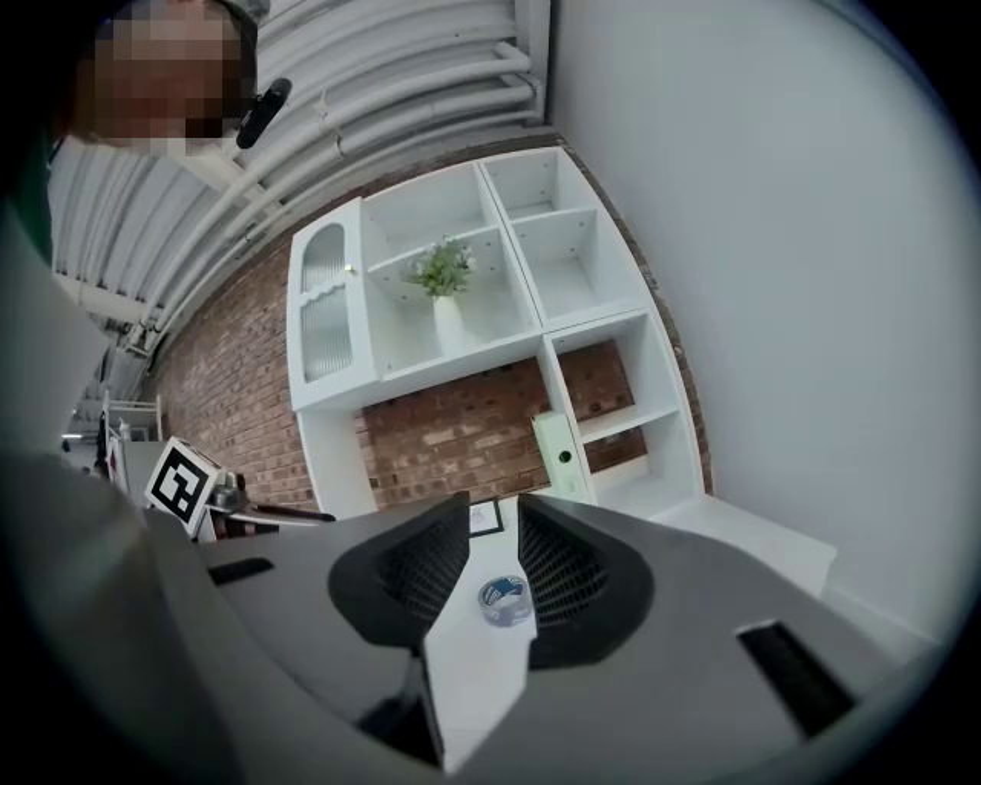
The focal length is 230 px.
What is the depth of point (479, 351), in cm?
53.9
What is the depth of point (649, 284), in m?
0.840
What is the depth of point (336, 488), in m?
0.605
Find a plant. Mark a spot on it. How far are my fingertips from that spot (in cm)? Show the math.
Where the fingertips would meet: pixel (478, 494), depth ≈ 10.7 cm
Plant: pixel (445, 269), depth ≈ 55.4 cm
Ahead = object depth − fingertip depth = 55.4 − 10.7 = 44.7 cm
Right of the fingertips ≈ -11.6 cm
Down from the fingertips ≈ -35.4 cm
Total distance = √(ahead² + right² + down²) = √(44.7² + (-11.6)² + (-35.4)²) = 58.2 cm
